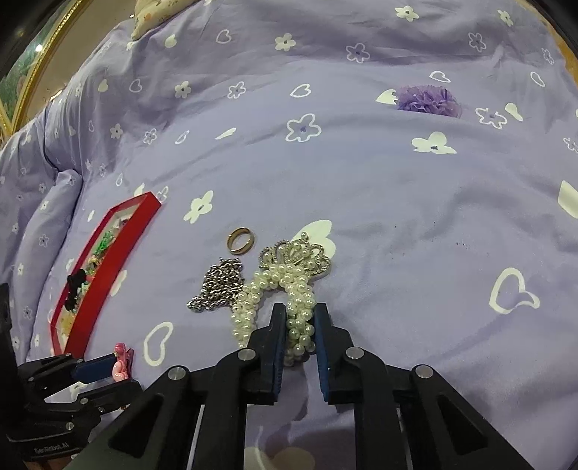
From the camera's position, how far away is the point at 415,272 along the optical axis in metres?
0.114

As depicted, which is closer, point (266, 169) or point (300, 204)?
point (300, 204)

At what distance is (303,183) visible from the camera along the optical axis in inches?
7.75

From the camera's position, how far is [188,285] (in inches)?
6.87

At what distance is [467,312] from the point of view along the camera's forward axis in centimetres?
8.7

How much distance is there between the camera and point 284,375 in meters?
0.101

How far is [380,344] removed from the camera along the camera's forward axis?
0.096 metres

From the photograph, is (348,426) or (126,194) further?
(126,194)

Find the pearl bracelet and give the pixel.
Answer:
[288, 289]

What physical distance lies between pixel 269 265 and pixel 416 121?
199mm

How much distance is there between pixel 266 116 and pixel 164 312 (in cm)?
29.1

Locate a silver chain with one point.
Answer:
(218, 287)

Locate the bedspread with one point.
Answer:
(404,203)

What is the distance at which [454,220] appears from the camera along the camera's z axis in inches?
4.77

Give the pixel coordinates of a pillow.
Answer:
(157, 9)

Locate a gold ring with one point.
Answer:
[240,240]

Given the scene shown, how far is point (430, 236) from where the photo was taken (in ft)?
0.401

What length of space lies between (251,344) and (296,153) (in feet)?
0.631

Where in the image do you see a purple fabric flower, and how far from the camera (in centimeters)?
[428, 101], 18.0 centimeters

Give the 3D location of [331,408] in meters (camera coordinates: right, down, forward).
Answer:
(0.019, 0.078, 0.081)

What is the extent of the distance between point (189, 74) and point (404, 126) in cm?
47.1

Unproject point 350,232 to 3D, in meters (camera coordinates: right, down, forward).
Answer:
(0.040, -0.002, 0.148)

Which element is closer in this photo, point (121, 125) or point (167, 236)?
point (167, 236)
